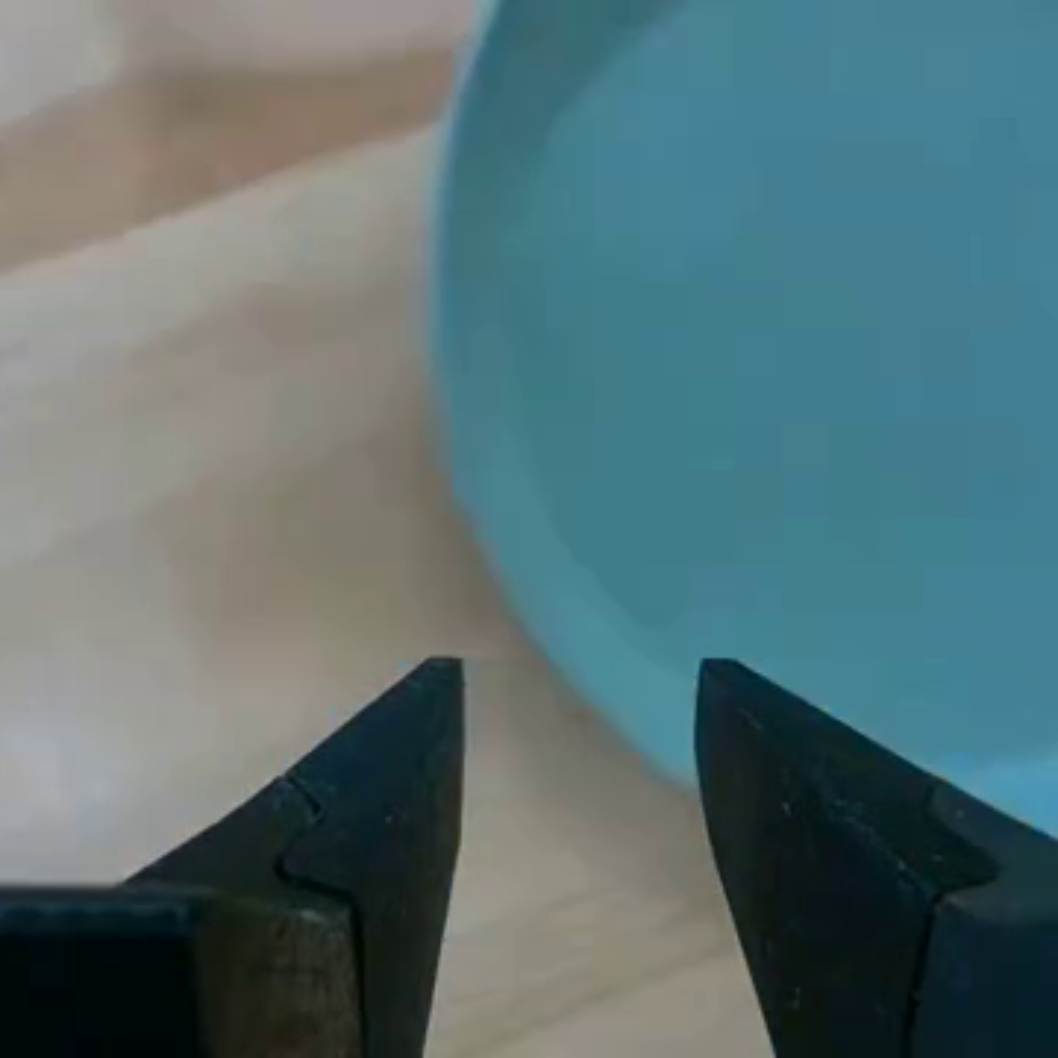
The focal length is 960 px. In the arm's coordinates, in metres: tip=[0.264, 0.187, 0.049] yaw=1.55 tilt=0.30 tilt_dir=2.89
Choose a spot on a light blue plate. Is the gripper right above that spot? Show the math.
Light blue plate: pixel (941, 383)
Where the gripper would land: (548, 637)
Error right in the image ≈ 0.071 m
Error up in the image ≈ 0.042 m
Image right, in the arm's axes = (cos(yaw), sin(yaw)) = (cos(1.55), sin(1.55)) = (0.021, 1.000)
Image up, in the arm's axes = (-sin(yaw), cos(yaw)) = (-1.000, 0.021)
Move = error right × image right + error up × image up = 0.071 × (0.021, 1.000) + 0.042 × (-1.000, 0.021) = (-0.041, 0.072) m
New position = tip + move = (0.264, 0.187) + (-0.041, 0.072) = (0.223, 0.259) m
Length of the move = √((-0.041)² + 0.072²) = 0.083 m
Lined up (within 0.02 m)? 0.083 ≥ 0.02, so no
